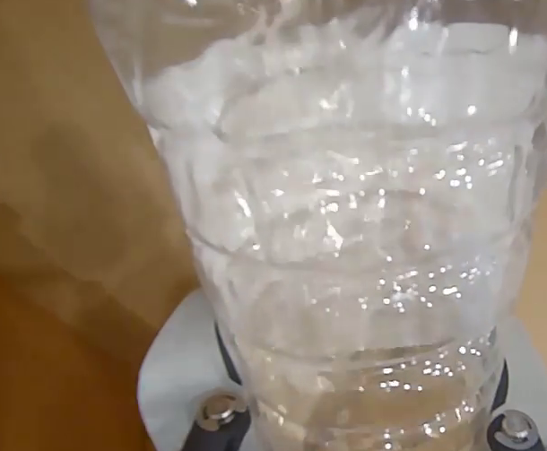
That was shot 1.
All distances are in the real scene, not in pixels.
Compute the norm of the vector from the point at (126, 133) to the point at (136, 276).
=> about 8.8 cm
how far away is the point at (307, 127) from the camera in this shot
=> about 7.6 cm
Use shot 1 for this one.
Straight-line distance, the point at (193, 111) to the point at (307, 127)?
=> about 1.9 cm
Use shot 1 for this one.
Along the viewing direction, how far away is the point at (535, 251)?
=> about 17.7 cm
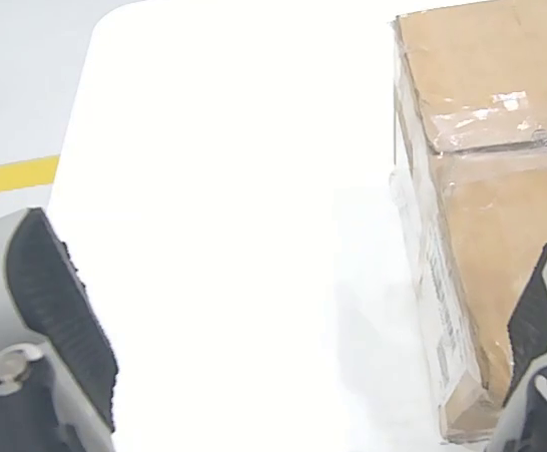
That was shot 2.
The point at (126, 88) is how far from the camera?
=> about 52.4 cm
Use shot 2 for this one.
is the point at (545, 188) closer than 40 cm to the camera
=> yes
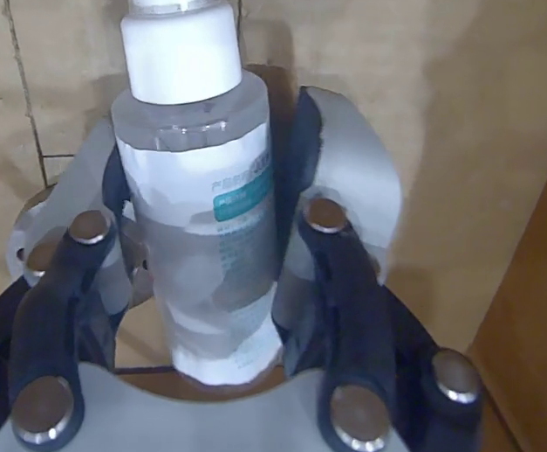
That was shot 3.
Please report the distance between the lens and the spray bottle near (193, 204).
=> about 9.7 cm
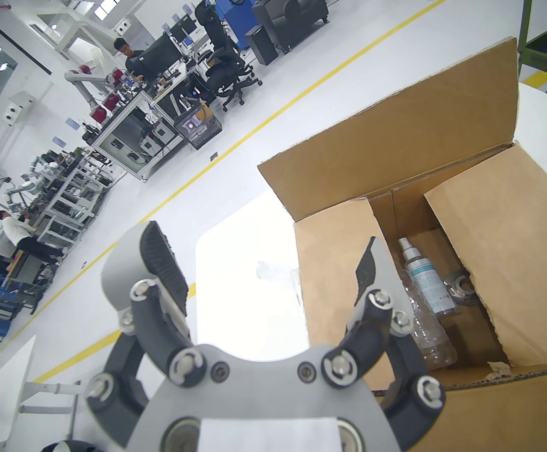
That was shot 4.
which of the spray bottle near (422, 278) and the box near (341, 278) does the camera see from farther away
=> the spray bottle
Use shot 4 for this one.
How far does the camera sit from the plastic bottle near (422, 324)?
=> about 30.4 cm
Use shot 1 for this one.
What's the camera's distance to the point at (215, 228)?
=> about 8.5 cm
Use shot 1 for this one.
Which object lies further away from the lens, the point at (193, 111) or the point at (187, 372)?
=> the point at (187, 372)
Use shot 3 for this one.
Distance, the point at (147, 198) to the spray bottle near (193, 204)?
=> about 1.2 cm
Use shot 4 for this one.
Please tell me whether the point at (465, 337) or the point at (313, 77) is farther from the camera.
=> the point at (313, 77)
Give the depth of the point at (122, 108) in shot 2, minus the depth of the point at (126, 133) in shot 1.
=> 21.4 cm
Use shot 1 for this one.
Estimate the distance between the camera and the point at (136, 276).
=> about 30.9 cm
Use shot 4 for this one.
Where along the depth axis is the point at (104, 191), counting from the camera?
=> about 461.8 cm
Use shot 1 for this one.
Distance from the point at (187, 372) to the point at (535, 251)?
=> about 15.8 cm
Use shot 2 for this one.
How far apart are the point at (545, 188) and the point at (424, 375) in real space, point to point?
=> about 17.2 cm
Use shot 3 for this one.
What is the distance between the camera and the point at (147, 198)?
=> about 9.9 cm
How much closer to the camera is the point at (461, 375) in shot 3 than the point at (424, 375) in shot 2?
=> 25.6 cm
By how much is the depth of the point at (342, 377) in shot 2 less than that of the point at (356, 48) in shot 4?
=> 179.8 cm
